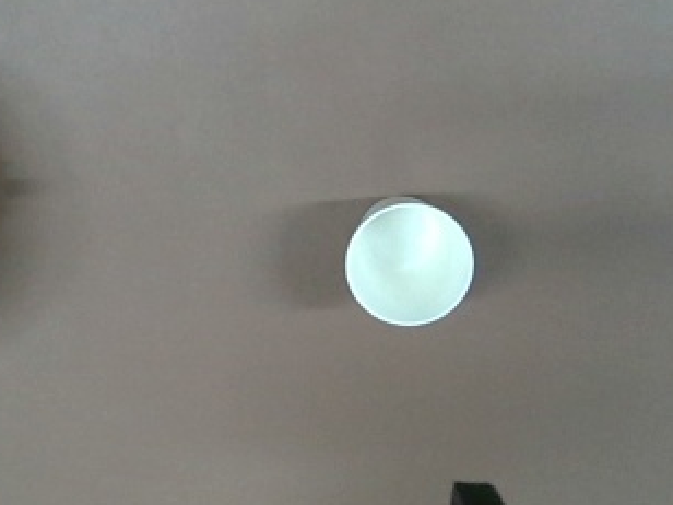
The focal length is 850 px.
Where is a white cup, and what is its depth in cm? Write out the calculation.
Pixel: (409, 263)
Edges: (353, 236), (464, 292)
Size in the image = √((464 - 353)² + (292 - 236)²) = 124 px
True size ≈ 7.5 cm
Distance from the camera = focal length × true size / size in the image = 850 × 7.5 / 124 = 51.4 cm
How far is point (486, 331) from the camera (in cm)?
60.9
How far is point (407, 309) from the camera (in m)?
0.517
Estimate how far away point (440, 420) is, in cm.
62.4
